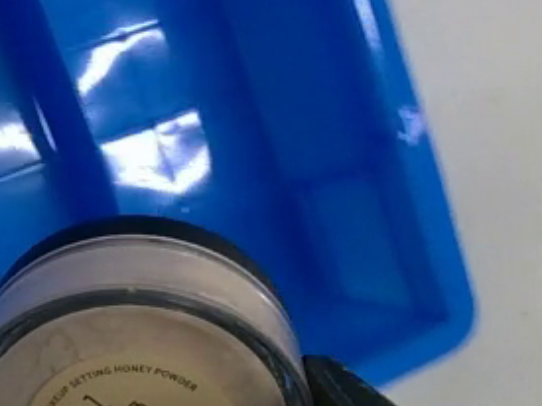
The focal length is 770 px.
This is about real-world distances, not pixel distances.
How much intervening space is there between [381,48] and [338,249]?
0.262 ft

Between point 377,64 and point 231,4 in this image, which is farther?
point 231,4

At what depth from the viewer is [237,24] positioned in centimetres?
28.9

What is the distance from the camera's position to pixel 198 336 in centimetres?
11.6

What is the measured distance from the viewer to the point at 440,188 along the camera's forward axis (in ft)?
0.80

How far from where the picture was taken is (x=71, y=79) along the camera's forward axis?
0.731 ft

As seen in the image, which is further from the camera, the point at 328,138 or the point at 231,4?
the point at 231,4

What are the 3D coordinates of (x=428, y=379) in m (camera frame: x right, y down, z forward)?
(0.067, 0.076, 0.338)

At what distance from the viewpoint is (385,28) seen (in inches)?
9.29

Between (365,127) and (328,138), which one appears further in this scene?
(328,138)

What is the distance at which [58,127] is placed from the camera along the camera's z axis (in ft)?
0.86

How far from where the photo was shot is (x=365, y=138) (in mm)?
249

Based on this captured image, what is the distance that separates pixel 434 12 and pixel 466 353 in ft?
0.48

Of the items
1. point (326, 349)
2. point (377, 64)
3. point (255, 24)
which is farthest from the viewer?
point (255, 24)

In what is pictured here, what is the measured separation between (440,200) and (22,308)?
0.16 metres

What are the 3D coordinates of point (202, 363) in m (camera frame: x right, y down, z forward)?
(-0.011, 0.025, 0.117)

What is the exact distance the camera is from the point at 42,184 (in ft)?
0.88

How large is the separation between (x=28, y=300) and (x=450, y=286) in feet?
0.52

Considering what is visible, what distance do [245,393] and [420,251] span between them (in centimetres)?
13.9

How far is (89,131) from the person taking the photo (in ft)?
0.75

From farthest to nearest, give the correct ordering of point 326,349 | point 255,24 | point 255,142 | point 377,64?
point 255,142 → point 255,24 → point 326,349 → point 377,64

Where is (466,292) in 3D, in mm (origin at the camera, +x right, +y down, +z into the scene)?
(59, 28, 245)

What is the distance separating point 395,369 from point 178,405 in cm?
13.0
